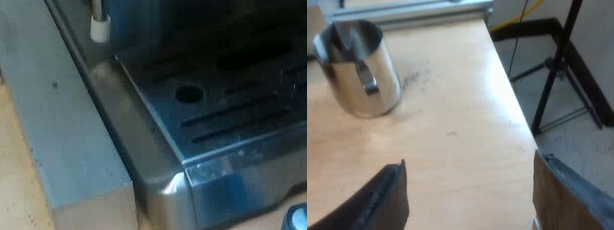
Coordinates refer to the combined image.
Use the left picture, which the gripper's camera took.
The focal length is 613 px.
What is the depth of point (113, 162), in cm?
36.8
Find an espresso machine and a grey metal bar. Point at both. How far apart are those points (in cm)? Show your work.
Espresso machine: at (266, 77), depth ≈ 39.8 cm
Grey metal bar: at (44, 87), depth ≈ 41.6 cm
Offset in the image plane ≈ 14.6 cm
Depth offset = 41.6 - 39.8 = 1.8 cm
Distance = √(offset in the image plane² + depth offset²) = √(14.6² + 1.8²) = 14.7 cm
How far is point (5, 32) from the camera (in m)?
0.462
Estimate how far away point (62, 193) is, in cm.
35.6
